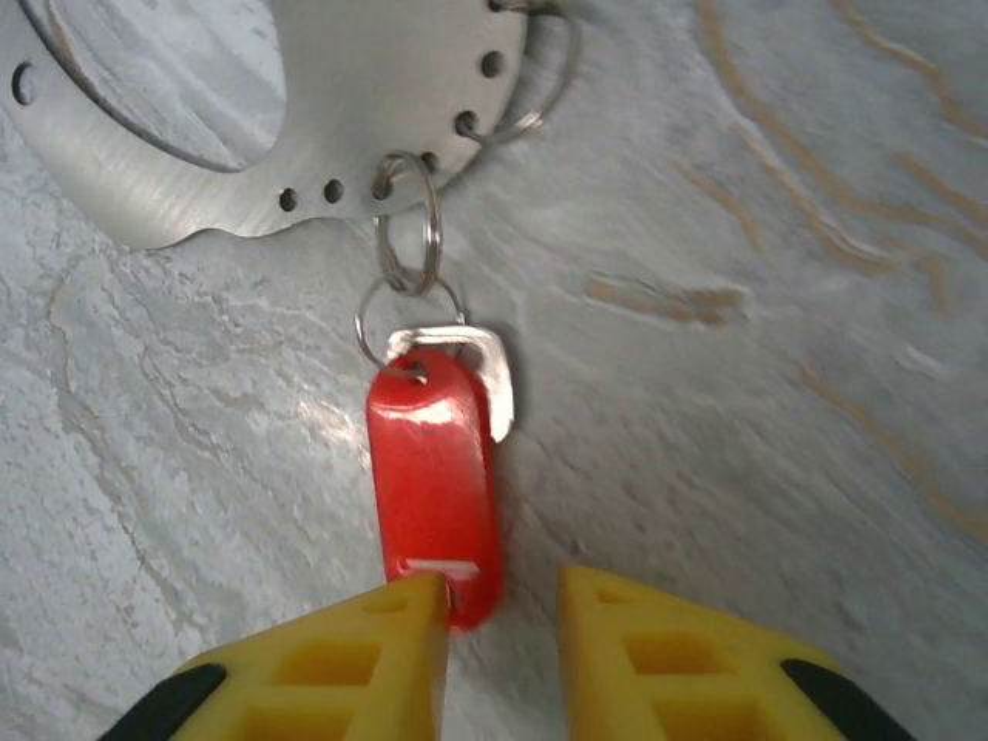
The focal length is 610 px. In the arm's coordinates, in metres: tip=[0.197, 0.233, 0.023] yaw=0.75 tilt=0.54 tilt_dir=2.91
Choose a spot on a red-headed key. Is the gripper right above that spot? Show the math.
Red-headed key: pixel (426, 423)
Where the gripper would land: (512, 587)
Gap right in the picture ~ -0.012 m
Gap up in the picture ~ 0.028 m
Picture right, in the arm's axes = (cos(yaw), sin(yaw)) = (cos(0.75), sin(0.75)) = (0.732, 0.682)
Picture up, in the arm's axes = (-sin(yaw), cos(yaw)) = (-0.682, 0.732)
Move = gap right * picture right + gap up * picture up = -0.012 * (0.732, 0.682) + 0.028 * (-0.682, 0.732) = (-0.028, 0.012) m
New position = tip + move = (0.197, 0.233) + (-0.028, 0.012) = (0.169, 0.245) m
Length of the move = sqrt((-0.028)**2 + 0.012**2) = 0.030 m
Lined up (within 0.02 m)? 0.030 >= 0.02, so no
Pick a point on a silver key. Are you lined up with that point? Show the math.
Silver key: pixel (496, 374)
Where the gripper would land: (512, 587)
Gap right in the picture ~ -0.003 m
Gap up in the picture ~ 0.035 m
Picture right, in the arm's axes = (cos(yaw), sin(yaw)) = (cos(0.75), sin(0.75)) = (0.732, 0.682)
Picture up, in the arm's axes = (-sin(yaw), cos(yaw)) = (-0.682, 0.732)
Move = gap right * picture right + gap up * picture up = -0.003 * (0.732, 0.682) + 0.035 * (-0.682, 0.732) = (-0.026, 0.024) m
New position = tip + move = (0.197, 0.233) + (-0.026, 0.024) = (0.171, 0.257) m
Length of the move = sqrt((-0.026)**2 + 0.024**2) = 0.035 m
Lined up (within 0.02 m)? 0.035 >= 0.02, so no
